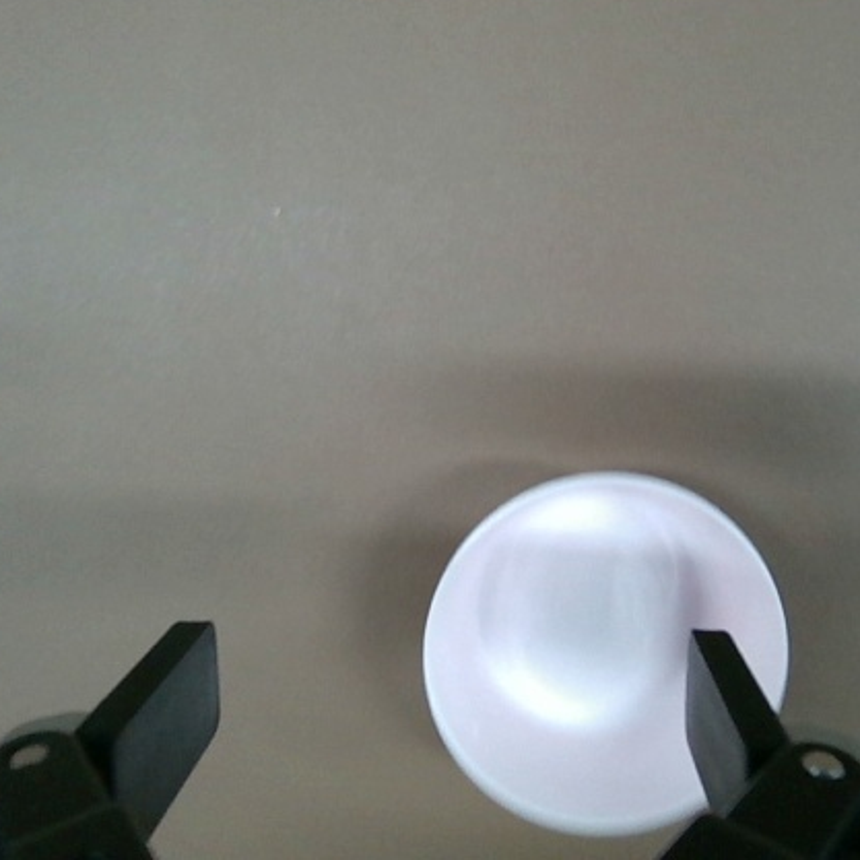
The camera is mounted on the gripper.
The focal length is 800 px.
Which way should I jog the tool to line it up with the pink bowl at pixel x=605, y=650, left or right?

right

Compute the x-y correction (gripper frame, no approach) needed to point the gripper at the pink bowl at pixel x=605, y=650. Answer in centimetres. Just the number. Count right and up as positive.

[5, -5]

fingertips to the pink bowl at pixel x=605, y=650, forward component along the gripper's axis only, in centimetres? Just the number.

13

